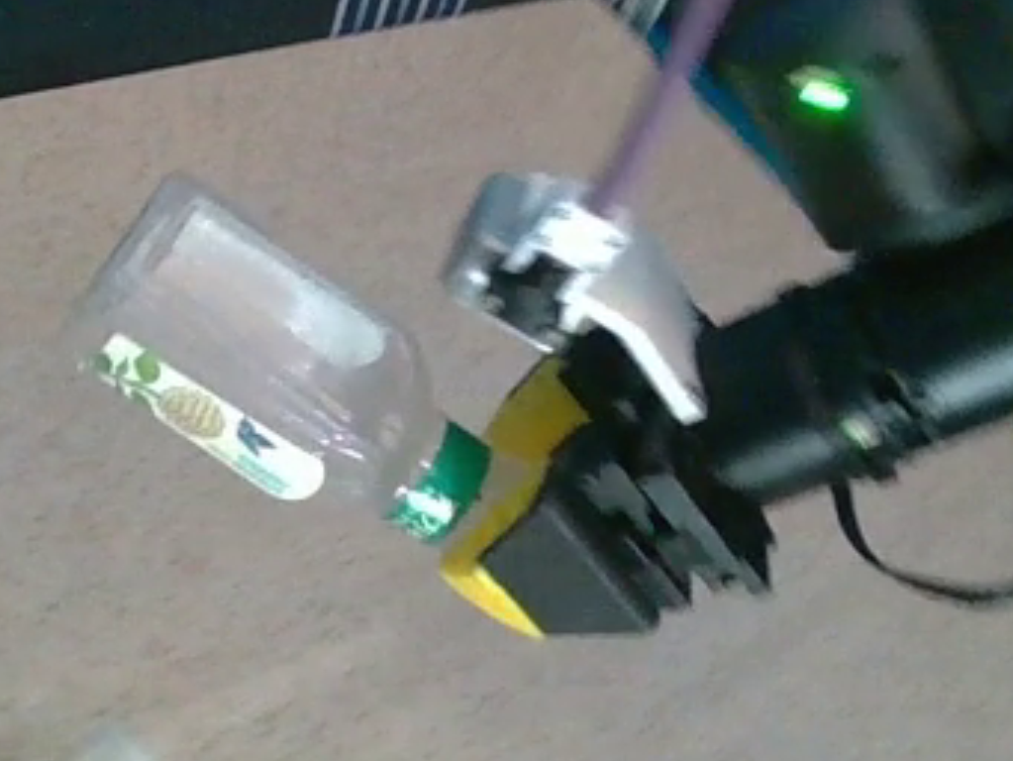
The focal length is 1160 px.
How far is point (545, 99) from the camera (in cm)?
82.2
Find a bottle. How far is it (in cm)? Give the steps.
Location: (268, 367)
Edge pixels: (110, 256), (467, 508)
Size in pixels = √((467 − 110)² + (508 − 256)²) = 437 px
True size ≈ 13.1 cm
Distance = focal length × true size ÷ size in pixels = 1160 × 13.1 ÷ 437 = 34.8 cm
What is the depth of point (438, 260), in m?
0.690
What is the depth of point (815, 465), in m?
0.317
